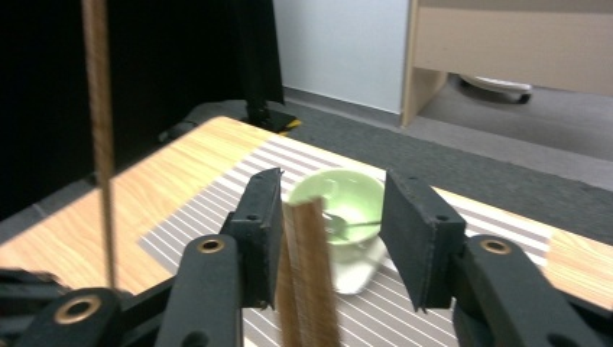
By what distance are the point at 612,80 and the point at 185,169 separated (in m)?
1.36

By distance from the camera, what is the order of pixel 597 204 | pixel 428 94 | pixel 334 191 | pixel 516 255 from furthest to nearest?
pixel 428 94
pixel 597 204
pixel 334 191
pixel 516 255

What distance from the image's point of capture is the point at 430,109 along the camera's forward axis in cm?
174.0

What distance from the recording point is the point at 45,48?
1.12 metres

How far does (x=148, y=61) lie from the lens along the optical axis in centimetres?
144.8

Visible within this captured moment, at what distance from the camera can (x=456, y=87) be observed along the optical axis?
6.206ft

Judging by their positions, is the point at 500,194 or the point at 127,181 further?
the point at 500,194

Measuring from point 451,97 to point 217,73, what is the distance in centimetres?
133.5

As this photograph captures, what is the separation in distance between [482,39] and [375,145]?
0.61 metres

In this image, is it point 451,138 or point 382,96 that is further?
point 382,96

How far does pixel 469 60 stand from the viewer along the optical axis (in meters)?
1.28

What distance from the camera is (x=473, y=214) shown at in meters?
0.41

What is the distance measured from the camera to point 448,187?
1269 mm

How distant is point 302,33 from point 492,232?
5.234 ft

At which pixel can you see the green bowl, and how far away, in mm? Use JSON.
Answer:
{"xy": [340, 201], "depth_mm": 415}

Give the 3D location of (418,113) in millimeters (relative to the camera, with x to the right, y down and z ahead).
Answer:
(619, -327, 1721)

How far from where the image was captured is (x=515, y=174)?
50.20 inches

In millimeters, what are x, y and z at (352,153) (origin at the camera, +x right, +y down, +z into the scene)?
(222, -92, 1513)
